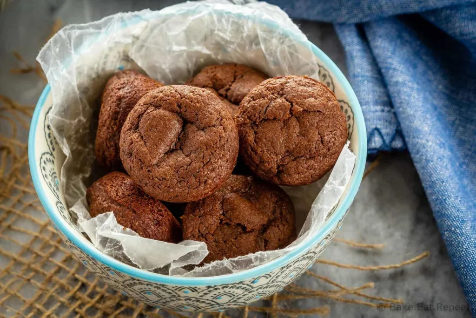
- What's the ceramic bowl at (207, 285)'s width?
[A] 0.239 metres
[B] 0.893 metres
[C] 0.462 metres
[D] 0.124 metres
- [D] 0.124 metres
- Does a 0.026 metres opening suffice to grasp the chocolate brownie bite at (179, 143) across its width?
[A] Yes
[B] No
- [B] No
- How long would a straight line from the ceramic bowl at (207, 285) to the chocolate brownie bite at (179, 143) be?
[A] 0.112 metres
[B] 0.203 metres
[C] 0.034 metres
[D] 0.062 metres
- [D] 0.062 metres
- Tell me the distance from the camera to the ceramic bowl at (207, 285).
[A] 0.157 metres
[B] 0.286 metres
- [B] 0.286 metres
